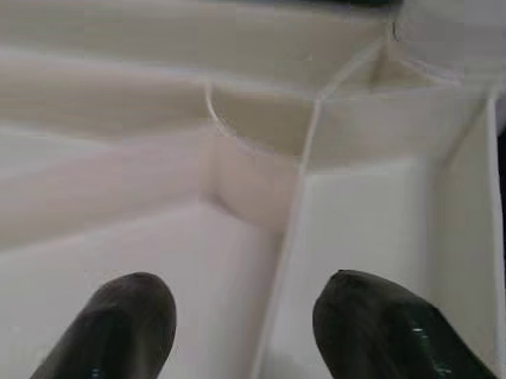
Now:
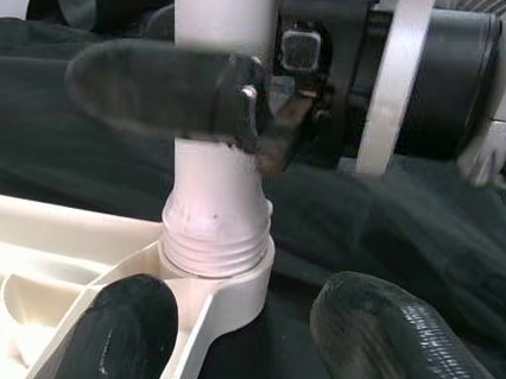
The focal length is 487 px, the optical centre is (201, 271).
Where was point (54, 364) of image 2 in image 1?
on the gripper
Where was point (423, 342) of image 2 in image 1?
on the gripper
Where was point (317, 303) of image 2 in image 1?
on the gripper
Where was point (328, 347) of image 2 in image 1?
on the gripper
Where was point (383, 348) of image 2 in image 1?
on the gripper
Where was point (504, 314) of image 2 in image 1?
out of view
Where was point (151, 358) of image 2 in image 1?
on the gripper
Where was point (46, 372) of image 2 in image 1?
on the gripper
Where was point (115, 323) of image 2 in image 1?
on the gripper
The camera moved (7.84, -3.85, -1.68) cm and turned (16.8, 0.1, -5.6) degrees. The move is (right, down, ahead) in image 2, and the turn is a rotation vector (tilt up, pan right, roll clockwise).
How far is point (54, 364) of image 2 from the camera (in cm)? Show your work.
In image 1: it moves with the camera, so can't triangulate
Depth ≈ 6.8 cm
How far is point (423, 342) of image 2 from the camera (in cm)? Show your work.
In image 1: it moves with the camera, so can't triangulate
Depth ≈ 6.7 cm
